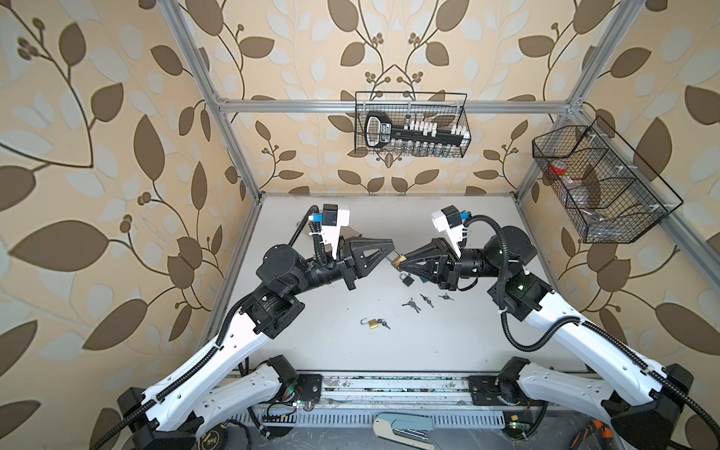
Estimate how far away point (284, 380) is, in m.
0.64
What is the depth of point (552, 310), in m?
0.47
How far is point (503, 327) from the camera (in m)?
0.50
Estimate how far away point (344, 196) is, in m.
1.23
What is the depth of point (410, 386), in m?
0.76
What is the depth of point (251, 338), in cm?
44.6
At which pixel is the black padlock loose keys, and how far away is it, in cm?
(411, 302), 90.9 cm
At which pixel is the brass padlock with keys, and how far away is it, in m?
(372, 324), 0.862 m
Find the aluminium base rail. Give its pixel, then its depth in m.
(350, 400), 0.739 m
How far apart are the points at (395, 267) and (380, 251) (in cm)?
4.5
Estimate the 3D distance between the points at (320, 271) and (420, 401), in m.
0.52
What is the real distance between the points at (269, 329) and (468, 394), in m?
0.60
